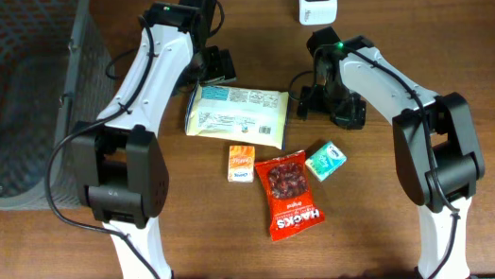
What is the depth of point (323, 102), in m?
0.843
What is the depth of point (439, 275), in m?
0.643
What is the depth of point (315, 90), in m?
0.874
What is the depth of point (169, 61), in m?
0.570
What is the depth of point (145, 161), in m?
0.483
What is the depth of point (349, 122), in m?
0.853
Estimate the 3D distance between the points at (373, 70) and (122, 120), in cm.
35.1
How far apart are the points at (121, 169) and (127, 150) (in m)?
0.057
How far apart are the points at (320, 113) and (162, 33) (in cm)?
37.1
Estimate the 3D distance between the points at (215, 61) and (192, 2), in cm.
13.6
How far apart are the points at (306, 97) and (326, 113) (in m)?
0.062
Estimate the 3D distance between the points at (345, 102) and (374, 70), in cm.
19.1
